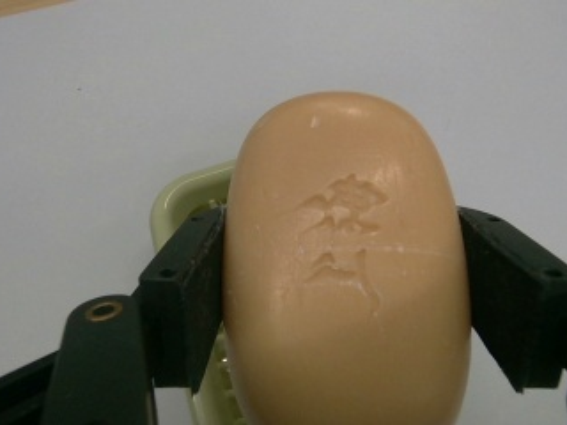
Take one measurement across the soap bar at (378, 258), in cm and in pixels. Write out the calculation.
True size ≈ 5.2 cm
Opposite edges: (225, 258), (463, 258)
Size in pixels = 463 − 225 = 238 px
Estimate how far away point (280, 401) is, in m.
0.073
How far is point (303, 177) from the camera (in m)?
0.084
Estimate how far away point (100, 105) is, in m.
0.221
